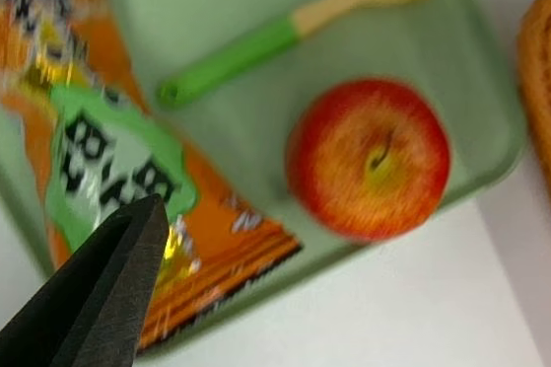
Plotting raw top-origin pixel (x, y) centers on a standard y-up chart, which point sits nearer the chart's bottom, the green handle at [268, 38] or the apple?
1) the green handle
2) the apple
1
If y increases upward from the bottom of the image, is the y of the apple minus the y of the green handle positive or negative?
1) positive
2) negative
2
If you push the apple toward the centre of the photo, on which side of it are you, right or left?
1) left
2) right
2
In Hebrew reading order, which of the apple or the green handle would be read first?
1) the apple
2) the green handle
1
